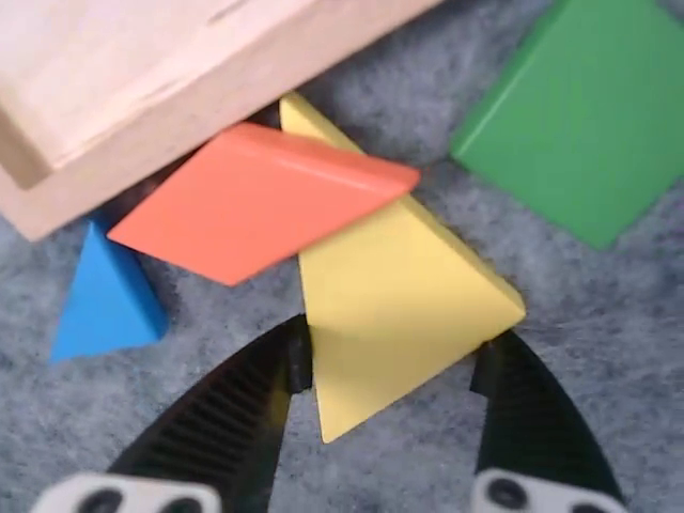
Find the depth of pixel <467, 465>. Use cm. Roughly is fine. Return JSON. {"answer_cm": 15}
Pixel <554, 477> or pixel <168, 245>, which one's closer? Return JSON. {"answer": "pixel <554, 477>"}
the depth at pixel <59, 140>? Use cm. Roughly is fine. Return JSON. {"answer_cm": 11}
Guess how far pixel <376, 176> is from the lens. Use cm. Roughly is fine. Return JSON. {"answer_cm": 9}
Measure pixel <168, 245> to pixel <554, 477>, straight line. Use cm. Roughly is fine. Return JSON. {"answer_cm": 9}
What is the Euclidean distance between pixel <376, 176> and pixel <184, 181>? Use cm. Roughly is fine. Return JSON. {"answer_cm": 4}
